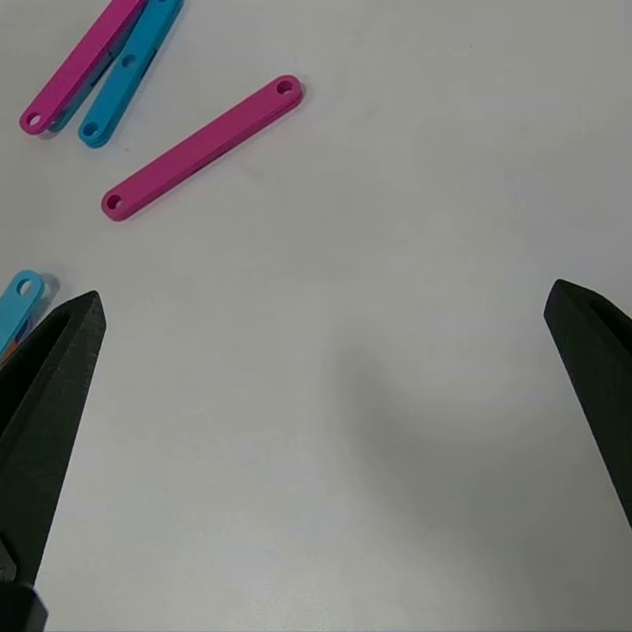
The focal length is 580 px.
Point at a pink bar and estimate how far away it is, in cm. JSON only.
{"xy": [266, 105], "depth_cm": 31.2}
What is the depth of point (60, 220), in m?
0.331
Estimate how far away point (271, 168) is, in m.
0.308
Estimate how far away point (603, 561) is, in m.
0.215
